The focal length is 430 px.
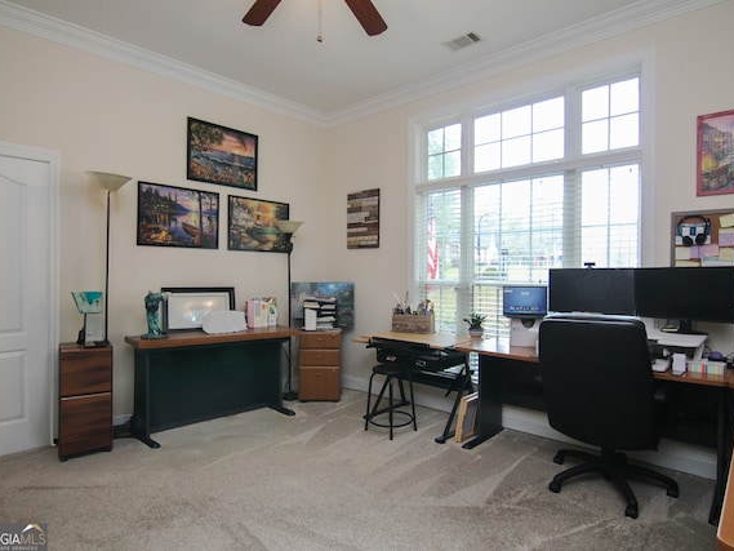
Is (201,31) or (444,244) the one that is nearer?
(201,31)

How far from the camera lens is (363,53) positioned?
367 cm

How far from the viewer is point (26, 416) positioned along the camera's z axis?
126 inches

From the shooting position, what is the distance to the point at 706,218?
2.73m

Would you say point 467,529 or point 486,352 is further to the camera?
point 486,352

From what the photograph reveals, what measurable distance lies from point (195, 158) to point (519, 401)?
3630 millimetres

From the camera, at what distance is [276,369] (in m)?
4.26

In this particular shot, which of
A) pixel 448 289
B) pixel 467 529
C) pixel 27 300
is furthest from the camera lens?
pixel 448 289

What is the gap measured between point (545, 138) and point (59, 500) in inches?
165

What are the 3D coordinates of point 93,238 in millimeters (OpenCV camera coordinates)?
(-2204, -303, 3510)

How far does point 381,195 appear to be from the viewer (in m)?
4.63

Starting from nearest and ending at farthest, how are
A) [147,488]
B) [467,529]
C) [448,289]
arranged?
[467,529], [147,488], [448,289]

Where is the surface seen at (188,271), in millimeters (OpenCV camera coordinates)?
(-1656, -37, 4031)

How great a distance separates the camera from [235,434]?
350cm

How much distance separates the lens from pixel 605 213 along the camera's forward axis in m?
3.21

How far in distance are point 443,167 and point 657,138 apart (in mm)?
1838

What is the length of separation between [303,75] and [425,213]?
1773 millimetres

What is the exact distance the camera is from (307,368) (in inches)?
170

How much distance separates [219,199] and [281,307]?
1322 millimetres

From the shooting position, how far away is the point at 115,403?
364 centimetres

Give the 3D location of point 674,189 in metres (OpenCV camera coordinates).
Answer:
(2.09, -0.59, 2.86)

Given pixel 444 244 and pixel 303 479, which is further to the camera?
pixel 444 244

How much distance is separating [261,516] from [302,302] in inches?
96.5
